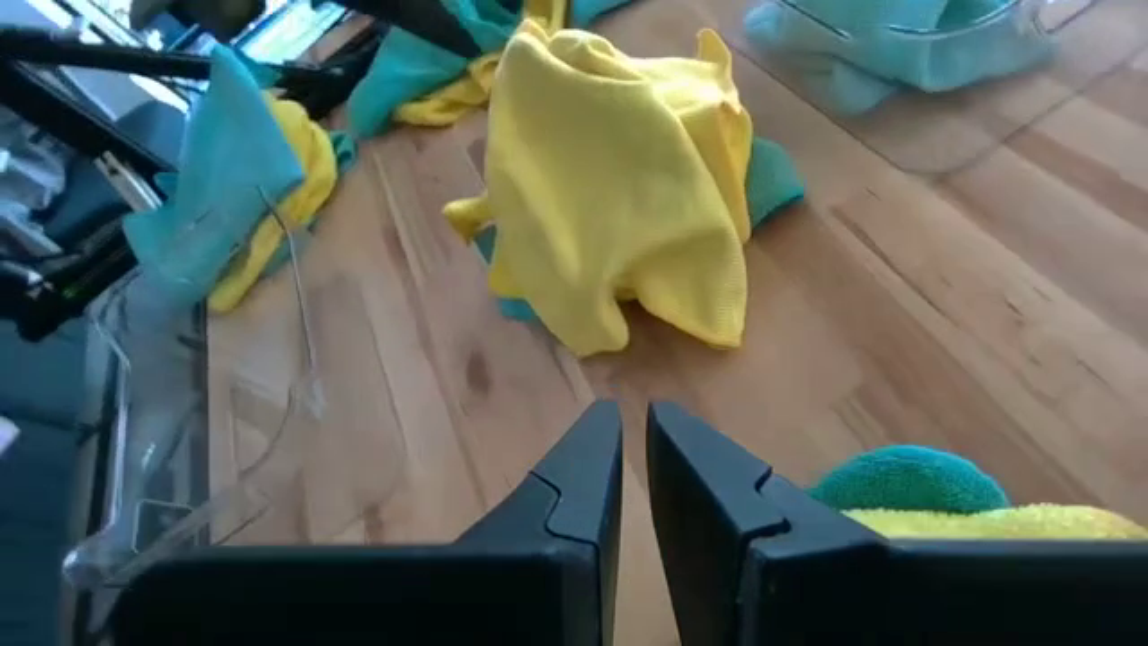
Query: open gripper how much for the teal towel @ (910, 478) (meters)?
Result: ~0.027 meters
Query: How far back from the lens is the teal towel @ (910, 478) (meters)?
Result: ~0.245 meters
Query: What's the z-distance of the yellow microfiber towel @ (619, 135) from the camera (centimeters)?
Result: ~31.2 centimeters
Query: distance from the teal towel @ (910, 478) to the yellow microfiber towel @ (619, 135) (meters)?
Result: ~0.215 meters
